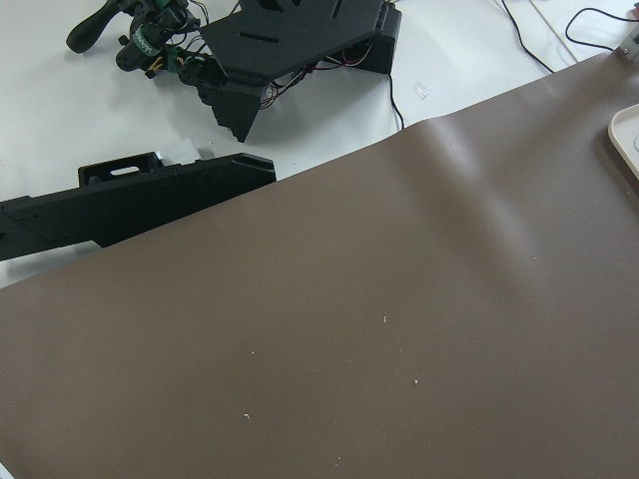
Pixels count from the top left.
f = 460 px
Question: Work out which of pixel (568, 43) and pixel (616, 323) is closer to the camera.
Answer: pixel (616, 323)

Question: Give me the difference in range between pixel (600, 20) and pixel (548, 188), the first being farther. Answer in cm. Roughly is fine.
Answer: 24 centimeters

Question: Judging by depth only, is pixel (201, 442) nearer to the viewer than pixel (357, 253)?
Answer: yes

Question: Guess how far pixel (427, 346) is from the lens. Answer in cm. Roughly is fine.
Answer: 50 centimeters

